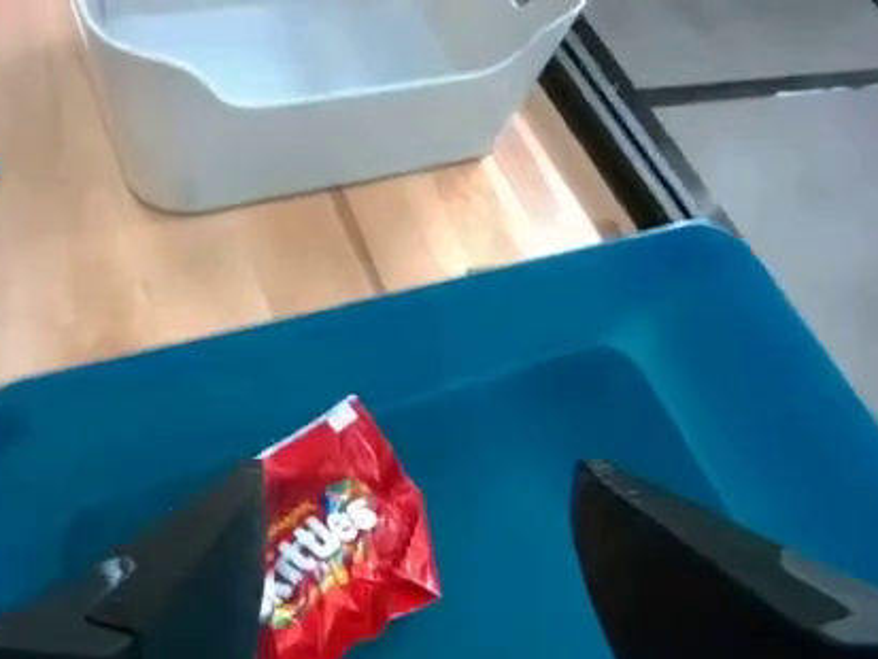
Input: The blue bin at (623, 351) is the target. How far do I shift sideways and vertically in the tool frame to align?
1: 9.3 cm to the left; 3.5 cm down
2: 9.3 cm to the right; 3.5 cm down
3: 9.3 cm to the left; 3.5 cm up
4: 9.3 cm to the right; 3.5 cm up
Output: 2
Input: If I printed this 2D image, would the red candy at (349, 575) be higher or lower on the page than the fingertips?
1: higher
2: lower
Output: 2
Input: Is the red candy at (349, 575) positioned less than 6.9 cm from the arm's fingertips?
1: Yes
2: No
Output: 2
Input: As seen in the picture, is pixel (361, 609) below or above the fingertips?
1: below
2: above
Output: 1
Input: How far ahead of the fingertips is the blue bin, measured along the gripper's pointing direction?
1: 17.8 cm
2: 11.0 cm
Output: 1
